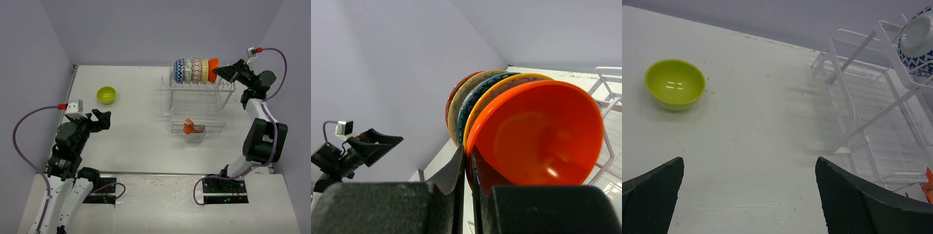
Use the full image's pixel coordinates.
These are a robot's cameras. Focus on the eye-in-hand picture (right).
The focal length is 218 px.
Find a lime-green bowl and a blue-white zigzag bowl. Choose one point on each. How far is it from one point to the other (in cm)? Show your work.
Lime-green bowl: pixel (675, 84), depth ≈ 45.5 cm
Blue-white zigzag bowl: pixel (918, 42), depth ≈ 33.8 cm
Offset in the image plane ≈ 42.6 cm
Depth offset = 45.5 − 33.8 = 11.7 cm
Total distance = √(offset in the image plane² + depth offset²) = √(42.6² + 11.7²) = 44.2 cm
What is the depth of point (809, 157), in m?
0.50
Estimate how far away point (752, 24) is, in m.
0.65
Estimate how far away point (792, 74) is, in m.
0.63
